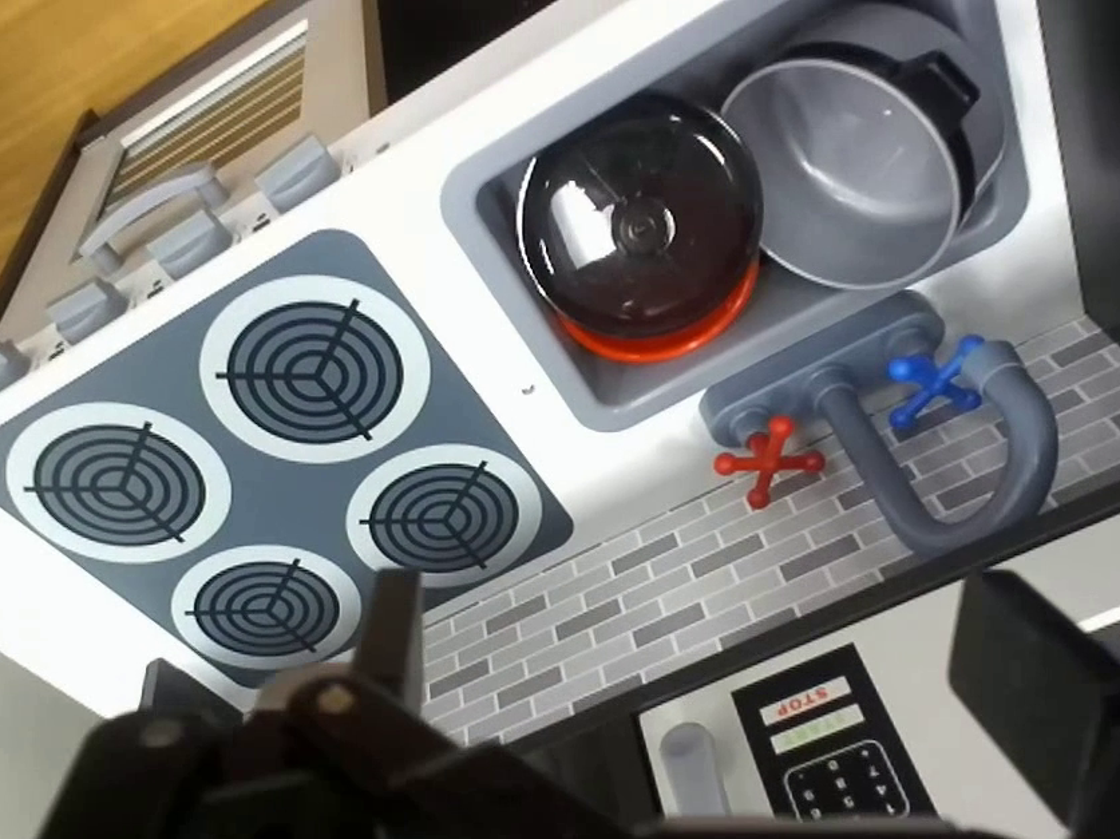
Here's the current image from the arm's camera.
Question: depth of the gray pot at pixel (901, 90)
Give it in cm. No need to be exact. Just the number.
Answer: 42

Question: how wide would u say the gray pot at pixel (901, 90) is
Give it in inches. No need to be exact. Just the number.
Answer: 5

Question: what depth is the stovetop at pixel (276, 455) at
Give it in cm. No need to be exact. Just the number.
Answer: 54

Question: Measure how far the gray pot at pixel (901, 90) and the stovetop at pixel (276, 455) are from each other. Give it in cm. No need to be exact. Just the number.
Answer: 36

